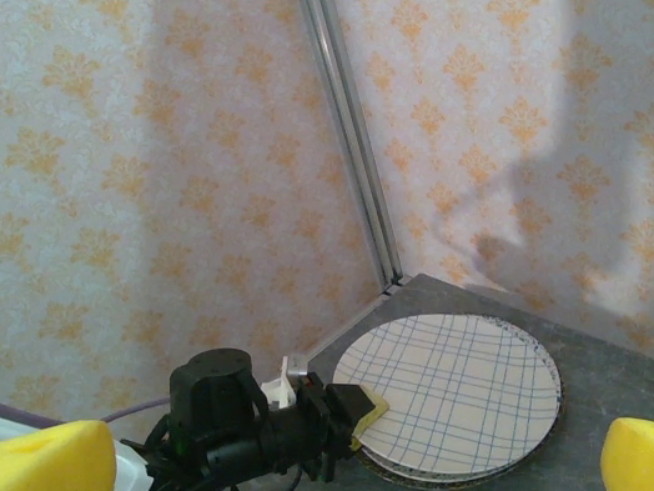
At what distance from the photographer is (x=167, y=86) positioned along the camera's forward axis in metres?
0.61

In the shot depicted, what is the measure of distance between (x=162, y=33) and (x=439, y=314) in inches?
19.67

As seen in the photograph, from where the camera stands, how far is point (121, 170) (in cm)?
59.7

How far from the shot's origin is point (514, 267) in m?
0.66

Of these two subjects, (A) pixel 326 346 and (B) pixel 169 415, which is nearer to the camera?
(B) pixel 169 415

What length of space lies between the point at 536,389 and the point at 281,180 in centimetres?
44.4

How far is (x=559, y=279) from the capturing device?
61.0 centimetres

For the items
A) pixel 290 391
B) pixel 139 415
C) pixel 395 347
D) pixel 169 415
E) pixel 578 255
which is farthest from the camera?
pixel 139 415

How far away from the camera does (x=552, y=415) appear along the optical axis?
0.49 metres

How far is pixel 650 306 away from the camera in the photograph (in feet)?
1.72

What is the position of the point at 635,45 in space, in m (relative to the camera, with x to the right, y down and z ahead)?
(0.272, -0.176, 0.415)

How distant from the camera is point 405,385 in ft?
1.89

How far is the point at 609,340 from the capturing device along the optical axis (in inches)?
23.30

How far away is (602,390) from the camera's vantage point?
53.6 cm

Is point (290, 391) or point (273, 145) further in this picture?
point (273, 145)

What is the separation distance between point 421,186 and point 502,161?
16.1 centimetres

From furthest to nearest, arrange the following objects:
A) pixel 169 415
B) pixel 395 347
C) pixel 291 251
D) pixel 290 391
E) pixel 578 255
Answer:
pixel 291 251 → pixel 395 347 → pixel 578 255 → pixel 290 391 → pixel 169 415

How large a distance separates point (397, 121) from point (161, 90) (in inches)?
12.48

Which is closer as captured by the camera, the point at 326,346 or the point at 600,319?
the point at 600,319

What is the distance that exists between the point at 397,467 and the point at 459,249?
35.9 cm

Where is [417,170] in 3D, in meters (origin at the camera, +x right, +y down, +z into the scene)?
(0.135, -0.111, 0.722)

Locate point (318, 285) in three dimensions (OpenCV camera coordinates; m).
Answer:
(-0.013, 0.067, 0.819)

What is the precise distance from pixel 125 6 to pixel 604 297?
650 mm
